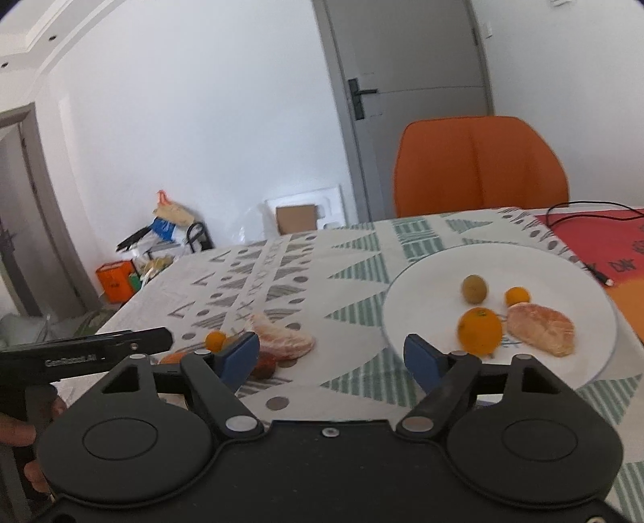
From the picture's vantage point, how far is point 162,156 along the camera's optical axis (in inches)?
66.36

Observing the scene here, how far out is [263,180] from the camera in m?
1.71

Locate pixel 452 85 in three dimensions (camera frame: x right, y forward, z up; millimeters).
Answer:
(662, 1324, 980)

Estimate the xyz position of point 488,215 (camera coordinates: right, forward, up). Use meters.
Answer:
(0.263, 0.448, 0.084)

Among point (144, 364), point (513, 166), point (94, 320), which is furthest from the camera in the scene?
point (94, 320)

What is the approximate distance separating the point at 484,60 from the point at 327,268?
5.351ft

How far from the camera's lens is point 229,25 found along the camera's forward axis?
1264 millimetres

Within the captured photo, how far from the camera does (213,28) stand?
1273 millimetres

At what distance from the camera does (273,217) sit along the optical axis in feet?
5.79

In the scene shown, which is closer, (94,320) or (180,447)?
(180,447)

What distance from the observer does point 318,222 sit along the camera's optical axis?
1.76 meters

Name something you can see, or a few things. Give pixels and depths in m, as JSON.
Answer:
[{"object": "white plate", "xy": [427, 294], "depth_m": 0.274}, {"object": "orange chair", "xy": [481, 167], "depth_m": 0.678}, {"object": "small orange fruit", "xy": [517, 297], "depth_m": 0.233}, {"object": "olive-brown round fruit", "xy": [474, 289], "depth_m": 0.260}]

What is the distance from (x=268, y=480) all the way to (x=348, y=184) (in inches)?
67.32

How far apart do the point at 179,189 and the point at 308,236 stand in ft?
5.47

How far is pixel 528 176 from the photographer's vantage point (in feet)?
2.05

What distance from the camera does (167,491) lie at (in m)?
0.03

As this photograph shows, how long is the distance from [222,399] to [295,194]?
68.45 inches

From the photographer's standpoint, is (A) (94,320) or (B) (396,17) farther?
(A) (94,320)
